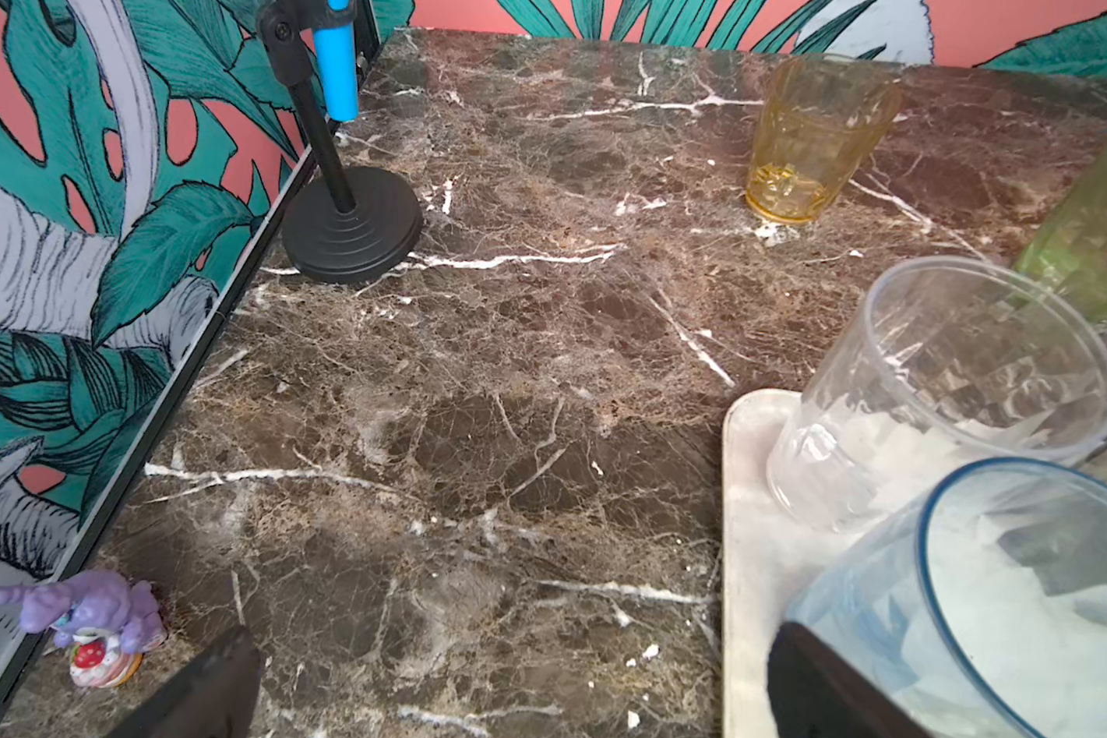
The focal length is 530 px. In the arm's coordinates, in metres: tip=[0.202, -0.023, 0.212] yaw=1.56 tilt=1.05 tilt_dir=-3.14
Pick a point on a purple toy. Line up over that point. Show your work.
Purple toy: pixel (94, 599)
Where the gripper would land: (513, 699)
Gap right in the picture ≈ -0.200 m
Gap up in the picture ≈ 0.039 m
Picture right, in the arm's axes = (cos(yaw), sin(yaw)) = (cos(1.56), sin(1.56)) = (0.011, 1.000)
Picture up, in the arm's axes = (-sin(yaw), cos(yaw)) = (-1.000, 0.011)
Move = gap right × picture right + gap up × picture up = -0.200 × (0.011, 1.000) + 0.039 × (-1.000, 0.011) = (-0.041, -0.200) m
New position = tip + move = (0.202, -0.023) + (-0.041, -0.200) = (0.161, -0.223) m
Distance to move = √((-0.041)² + (-0.200)²) = 0.204 m
Lined up before the move (within 0.02 m)? 0.204 ≥ 0.02, so no
